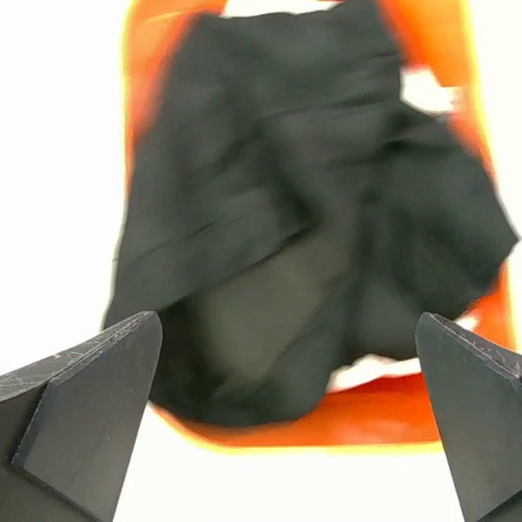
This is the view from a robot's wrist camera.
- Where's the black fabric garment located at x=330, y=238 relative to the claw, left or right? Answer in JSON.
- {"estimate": "right"}
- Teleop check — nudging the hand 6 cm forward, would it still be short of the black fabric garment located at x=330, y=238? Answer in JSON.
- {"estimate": true}
